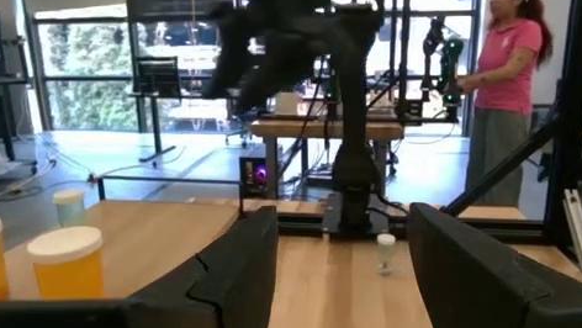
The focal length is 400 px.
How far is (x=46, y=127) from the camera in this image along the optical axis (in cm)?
432.4

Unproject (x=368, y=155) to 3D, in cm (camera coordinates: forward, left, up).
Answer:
(71.4, -13.9, 1.5)

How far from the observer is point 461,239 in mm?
80

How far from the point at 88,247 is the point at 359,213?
1.800 ft

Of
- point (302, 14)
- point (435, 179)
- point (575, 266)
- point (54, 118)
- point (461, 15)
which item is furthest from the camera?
point (54, 118)

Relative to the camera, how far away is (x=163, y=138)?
4.25 metres

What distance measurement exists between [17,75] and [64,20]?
768mm

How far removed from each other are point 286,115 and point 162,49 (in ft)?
8.31

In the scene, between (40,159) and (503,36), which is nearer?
(503,36)

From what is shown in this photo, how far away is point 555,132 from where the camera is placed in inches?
25.98

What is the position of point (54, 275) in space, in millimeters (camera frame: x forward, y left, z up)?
(273, 158, -75)

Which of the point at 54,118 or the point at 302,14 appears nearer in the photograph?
the point at 302,14

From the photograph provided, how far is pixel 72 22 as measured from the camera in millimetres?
4216

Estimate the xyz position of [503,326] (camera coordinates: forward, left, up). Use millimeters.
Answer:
(63, -34, -26)

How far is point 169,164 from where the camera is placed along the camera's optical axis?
379.5 cm

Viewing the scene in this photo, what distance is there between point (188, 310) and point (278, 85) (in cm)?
31.9

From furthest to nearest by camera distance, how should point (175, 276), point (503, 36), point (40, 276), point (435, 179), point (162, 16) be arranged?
point (162, 16), point (435, 179), point (503, 36), point (40, 276), point (175, 276)

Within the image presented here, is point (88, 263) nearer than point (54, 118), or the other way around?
point (88, 263)

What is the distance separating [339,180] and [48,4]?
4.67 metres

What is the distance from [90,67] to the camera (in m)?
4.28

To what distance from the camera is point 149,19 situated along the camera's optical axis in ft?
13.53

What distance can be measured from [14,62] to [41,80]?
40.8cm

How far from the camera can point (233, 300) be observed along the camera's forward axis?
0.07 metres
